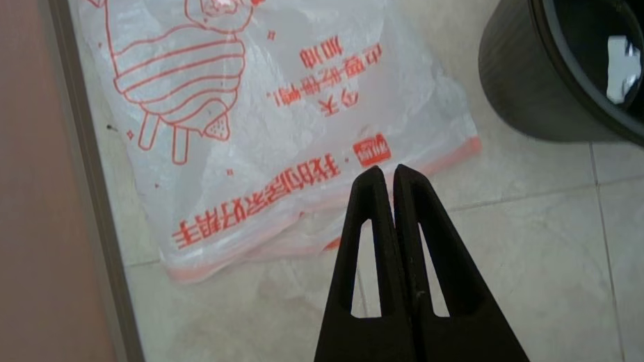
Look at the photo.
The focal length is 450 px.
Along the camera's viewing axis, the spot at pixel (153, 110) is 48.3cm out.
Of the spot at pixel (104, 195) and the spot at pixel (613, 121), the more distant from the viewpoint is the spot at pixel (104, 195).
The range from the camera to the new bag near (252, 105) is 53.2cm.
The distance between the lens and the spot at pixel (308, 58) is 51.5cm.
